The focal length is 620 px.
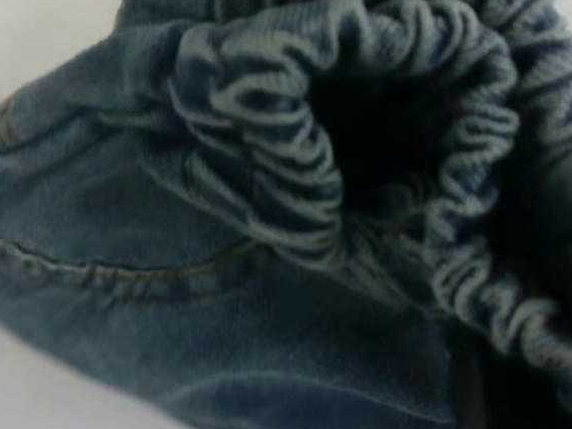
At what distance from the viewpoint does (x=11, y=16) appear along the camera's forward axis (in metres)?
0.283

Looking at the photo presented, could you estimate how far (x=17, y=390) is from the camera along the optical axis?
23.9 centimetres

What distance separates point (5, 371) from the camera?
9.39 inches

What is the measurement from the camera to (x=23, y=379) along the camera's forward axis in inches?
9.46

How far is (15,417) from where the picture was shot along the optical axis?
0.236 metres

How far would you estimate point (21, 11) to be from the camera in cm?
28.6

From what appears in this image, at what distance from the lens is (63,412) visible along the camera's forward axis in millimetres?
244
